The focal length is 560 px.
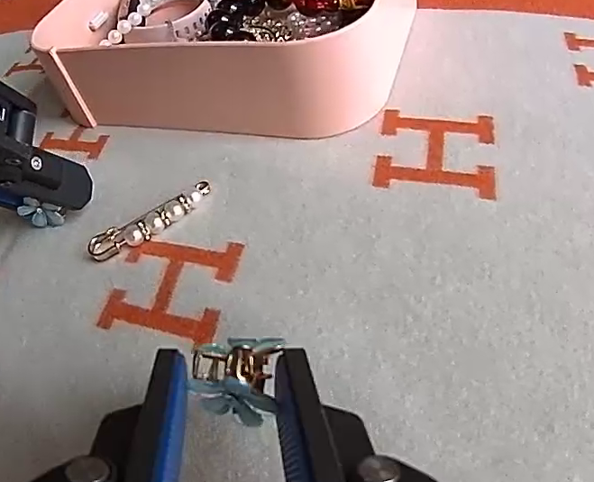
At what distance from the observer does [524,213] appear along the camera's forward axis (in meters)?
0.179

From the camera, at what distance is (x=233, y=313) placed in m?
0.177

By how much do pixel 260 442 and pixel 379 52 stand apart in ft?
0.491

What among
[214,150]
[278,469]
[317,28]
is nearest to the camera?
[278,469]

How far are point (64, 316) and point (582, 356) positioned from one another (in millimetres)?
176

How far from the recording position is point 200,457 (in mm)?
148

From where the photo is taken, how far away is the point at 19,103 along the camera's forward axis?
132mm

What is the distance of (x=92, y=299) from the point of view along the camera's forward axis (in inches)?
7.55

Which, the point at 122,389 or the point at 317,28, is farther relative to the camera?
the point at 317,28

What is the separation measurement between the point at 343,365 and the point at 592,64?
0.181m

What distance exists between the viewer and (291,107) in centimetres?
21.1

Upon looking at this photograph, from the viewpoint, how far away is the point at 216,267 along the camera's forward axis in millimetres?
191

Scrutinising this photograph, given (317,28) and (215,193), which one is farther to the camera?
(317,28)

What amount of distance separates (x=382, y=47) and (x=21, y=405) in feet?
0.631

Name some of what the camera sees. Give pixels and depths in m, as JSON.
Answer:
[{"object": "pink tray", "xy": [273, 93], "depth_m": 0.208}]

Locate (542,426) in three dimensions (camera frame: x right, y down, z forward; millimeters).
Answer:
(68, 51, 135)

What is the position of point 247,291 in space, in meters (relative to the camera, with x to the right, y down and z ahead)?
(-0.016, 0.017, 0.182)

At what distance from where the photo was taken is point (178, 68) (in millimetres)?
212
